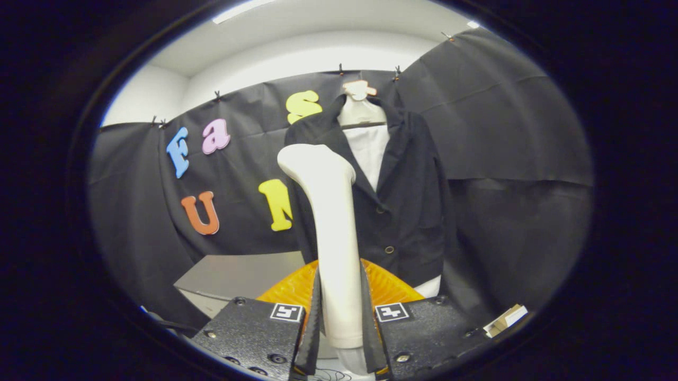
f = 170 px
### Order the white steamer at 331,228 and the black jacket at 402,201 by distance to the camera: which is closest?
The white steamer.

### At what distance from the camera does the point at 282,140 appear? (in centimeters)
82.8 centimeters.

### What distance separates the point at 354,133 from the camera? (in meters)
0.424 meters.

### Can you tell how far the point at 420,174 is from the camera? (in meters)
0.437 meters.

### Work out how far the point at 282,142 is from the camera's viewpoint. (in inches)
32.7 inches.

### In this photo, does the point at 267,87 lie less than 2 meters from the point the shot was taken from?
Yes.

